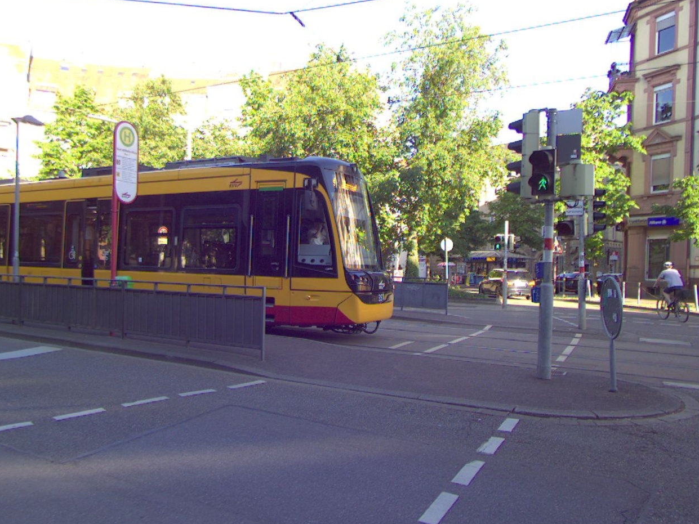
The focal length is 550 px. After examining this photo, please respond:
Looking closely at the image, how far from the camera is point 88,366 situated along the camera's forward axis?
6.95 meters

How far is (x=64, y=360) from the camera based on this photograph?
7214 millimetres

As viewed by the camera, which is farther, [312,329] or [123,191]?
[312,329]

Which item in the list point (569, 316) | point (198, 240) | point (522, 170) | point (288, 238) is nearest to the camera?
point (522, 170)

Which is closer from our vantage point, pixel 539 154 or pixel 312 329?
pixel 539 154

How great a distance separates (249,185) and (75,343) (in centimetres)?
414

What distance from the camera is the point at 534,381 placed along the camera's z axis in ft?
22.4

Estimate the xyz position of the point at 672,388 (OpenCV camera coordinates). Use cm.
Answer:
(365, 139, 675)

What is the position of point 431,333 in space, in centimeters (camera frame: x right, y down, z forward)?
(162, 139, 1141)

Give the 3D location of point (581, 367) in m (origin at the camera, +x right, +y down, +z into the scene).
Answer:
(3.06, 1.37, 7.76)

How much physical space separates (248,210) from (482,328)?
592 cm

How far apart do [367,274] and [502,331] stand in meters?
3.77

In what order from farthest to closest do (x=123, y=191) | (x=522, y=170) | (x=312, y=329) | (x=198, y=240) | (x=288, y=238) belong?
(x=198, y=240) → (x=312, y=329) → (x=288, y=238) → (x=123, y=191) → (x=522, y=170)

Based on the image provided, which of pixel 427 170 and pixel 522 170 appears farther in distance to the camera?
pixel 427 170

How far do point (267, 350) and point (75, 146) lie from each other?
35.2m

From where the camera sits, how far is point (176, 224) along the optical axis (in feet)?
36.3

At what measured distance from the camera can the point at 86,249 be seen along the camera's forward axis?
15541 mm

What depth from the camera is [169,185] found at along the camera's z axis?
11.3 meters

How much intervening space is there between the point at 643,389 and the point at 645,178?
29.6 meters

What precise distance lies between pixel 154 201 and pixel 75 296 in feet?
9.36

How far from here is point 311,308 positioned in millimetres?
10048

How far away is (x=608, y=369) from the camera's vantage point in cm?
794

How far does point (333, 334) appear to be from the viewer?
10727mm
